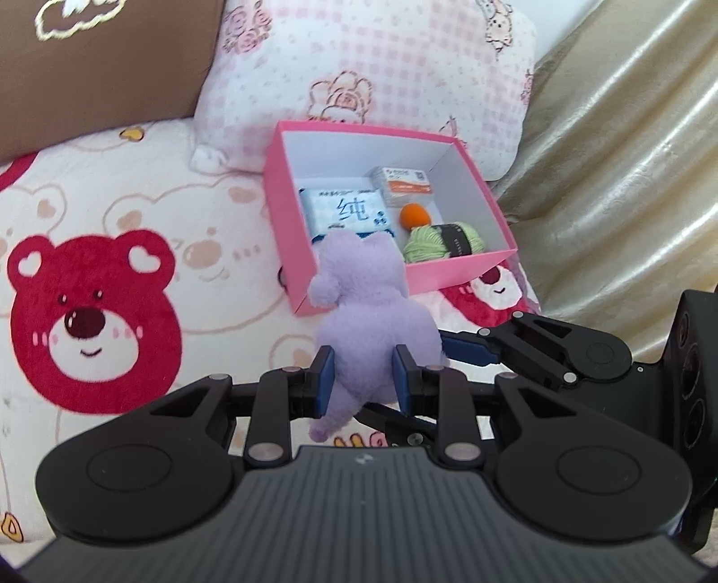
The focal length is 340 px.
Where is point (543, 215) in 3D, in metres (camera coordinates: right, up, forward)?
(0.485, 0.163, 0.797)

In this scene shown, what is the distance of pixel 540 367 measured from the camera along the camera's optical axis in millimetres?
154

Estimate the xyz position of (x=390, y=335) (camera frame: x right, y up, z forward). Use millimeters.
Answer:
(14, -29, 166)

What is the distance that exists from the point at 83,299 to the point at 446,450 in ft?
1.29

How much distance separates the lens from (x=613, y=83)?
525 mm

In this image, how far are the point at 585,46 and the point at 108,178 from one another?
1.02m

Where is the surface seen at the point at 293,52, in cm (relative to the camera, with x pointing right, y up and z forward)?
(-9.0, 29.6, 36.4)

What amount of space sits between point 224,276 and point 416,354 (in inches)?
10.78

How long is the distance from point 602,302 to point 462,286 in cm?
41.8

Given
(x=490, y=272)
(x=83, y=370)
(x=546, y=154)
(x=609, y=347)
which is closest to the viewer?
(x=609, y=347)

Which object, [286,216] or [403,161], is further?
[403,161]

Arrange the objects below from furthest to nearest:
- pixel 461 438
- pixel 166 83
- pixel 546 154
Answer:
pixel 546 154 > pixel 166 83 > pixel 461 438

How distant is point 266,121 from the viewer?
15.31 inches

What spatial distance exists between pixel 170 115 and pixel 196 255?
23.8 centimetres

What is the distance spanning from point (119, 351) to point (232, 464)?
320mm

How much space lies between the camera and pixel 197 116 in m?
0.39

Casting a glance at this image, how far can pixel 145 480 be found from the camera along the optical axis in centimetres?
4.6

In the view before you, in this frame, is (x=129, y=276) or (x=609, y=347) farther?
(x=129, y=276)

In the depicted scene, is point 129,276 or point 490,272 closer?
point 129,276

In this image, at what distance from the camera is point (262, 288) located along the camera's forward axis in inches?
14.90

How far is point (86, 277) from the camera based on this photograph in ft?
0.94

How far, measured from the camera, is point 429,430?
0.14 metres

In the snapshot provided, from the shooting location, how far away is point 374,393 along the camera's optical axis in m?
0.15
